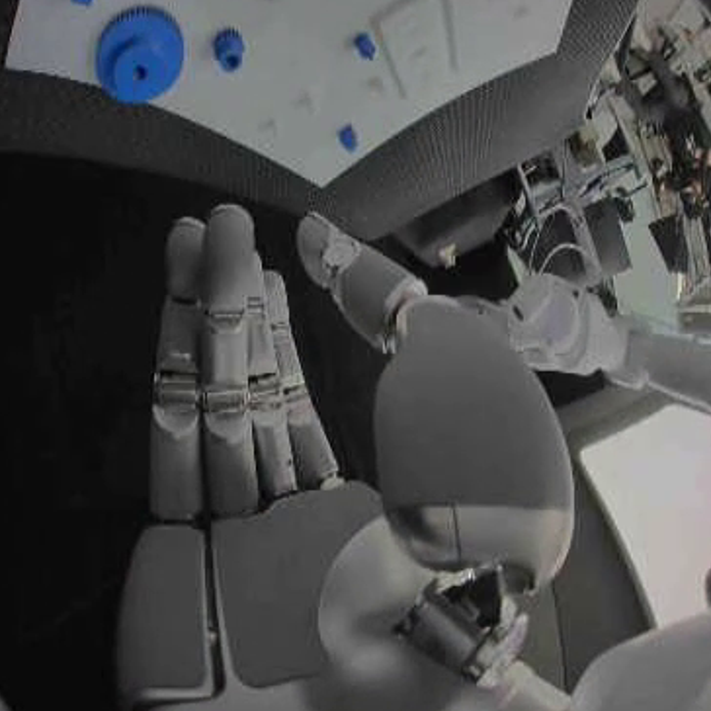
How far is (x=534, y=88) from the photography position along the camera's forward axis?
274mm

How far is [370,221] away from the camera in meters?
0.642

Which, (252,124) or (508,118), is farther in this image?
(508,118)

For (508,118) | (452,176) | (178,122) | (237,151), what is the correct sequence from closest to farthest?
1. (178,122)
2. (237,151)
3. (508,118)
4. (452,176)

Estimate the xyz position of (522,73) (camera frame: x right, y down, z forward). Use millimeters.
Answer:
(239, -309, 238)

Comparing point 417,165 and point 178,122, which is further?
point 417,165

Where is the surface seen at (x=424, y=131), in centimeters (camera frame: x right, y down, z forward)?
(10.9, -27.2, 33.7)

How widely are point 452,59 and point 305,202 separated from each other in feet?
0.960

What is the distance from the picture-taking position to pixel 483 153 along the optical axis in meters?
0.463

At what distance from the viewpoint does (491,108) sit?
12.28 inches

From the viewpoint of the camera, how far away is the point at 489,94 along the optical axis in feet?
0.906

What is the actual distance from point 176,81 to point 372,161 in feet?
0.999

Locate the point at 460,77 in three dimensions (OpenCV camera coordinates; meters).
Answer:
(0.131, -0.267, 0.233)

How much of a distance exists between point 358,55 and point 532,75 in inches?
11.17

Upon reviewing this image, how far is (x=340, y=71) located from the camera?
0.616 feet

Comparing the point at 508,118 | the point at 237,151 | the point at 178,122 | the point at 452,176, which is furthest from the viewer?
the point at 452,176

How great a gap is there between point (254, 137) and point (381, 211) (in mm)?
435

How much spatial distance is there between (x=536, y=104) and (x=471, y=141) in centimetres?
13.8

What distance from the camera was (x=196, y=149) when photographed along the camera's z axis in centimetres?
19.9

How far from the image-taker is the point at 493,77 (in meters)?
0.241

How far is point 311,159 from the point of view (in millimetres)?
303

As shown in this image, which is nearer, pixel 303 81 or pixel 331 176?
pixel 303 81

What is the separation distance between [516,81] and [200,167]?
0.431 metres
